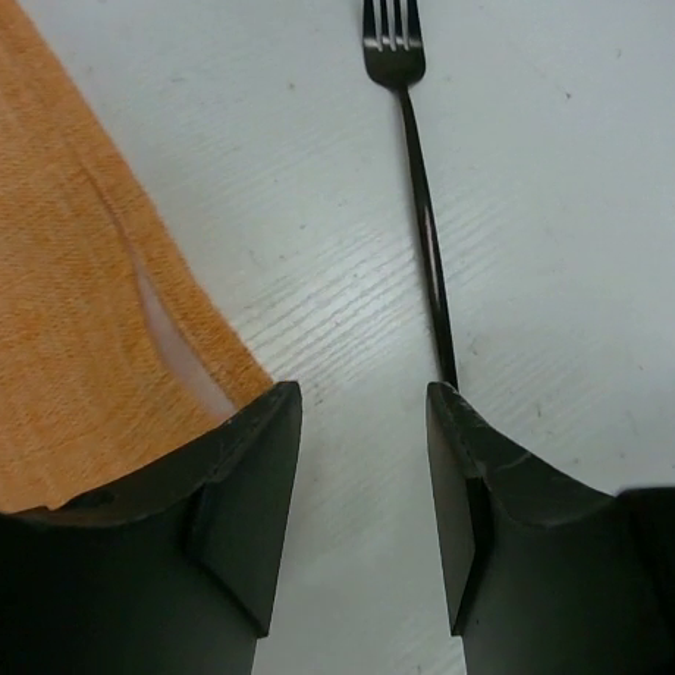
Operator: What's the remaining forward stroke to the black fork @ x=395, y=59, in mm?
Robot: Approx. 166 millimeters.
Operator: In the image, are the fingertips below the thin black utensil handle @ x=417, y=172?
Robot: Yes.
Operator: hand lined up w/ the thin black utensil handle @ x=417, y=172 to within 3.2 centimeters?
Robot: Yes.
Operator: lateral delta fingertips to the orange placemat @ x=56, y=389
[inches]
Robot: Left 4.2 inches.
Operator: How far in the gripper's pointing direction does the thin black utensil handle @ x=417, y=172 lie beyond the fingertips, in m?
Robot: Approx. 0.116 meters.
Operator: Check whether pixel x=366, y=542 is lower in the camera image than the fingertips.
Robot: Yes.
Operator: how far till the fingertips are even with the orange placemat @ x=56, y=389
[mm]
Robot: Approx. 25 millimeters.
